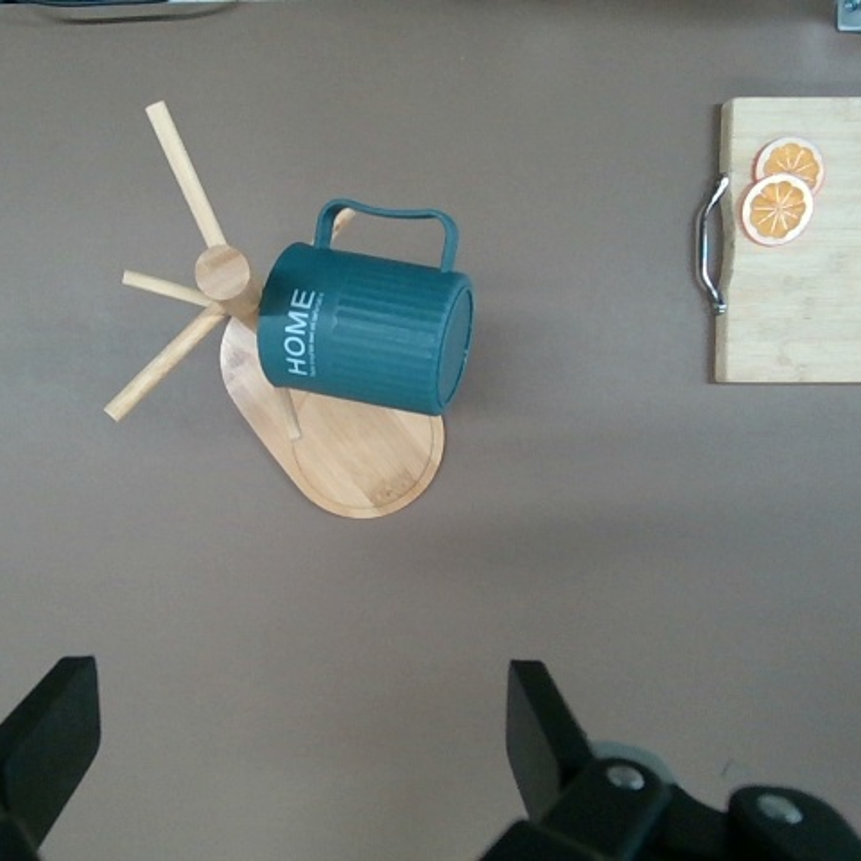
Looking down from my wrist, is the rack seen at (x=225, y=275) off to my left? Answer in JSON. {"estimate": true}
What lateral offset do the fingertips have to make up to be aligned with the cup seen at (x=368, y=330)? Report lengths in inches. Answer in JSON. Positive means right. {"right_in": 0.8}
up/down in my cam frame to face the rack seen at (x=225, y=275)
Answer in JSON. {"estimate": "up"}
Measured only along the gripper's pointing direction, how far away from the fingertips is the rack seen at (x=225, y=275)? Report lengths in inches. Answer in JSON. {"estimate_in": 6.0}
What forward distance along the gripper's pointing direction separates the fingertips from the cup seen at (x=368, y=330)? Report lengths in inches. Answer in JSON. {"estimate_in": 7.6}
Using the camera on the wrist, should the hand be nudged up or down to point right at the cup seen at (x=368, y=330)? Answer in JSON. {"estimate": "up"}
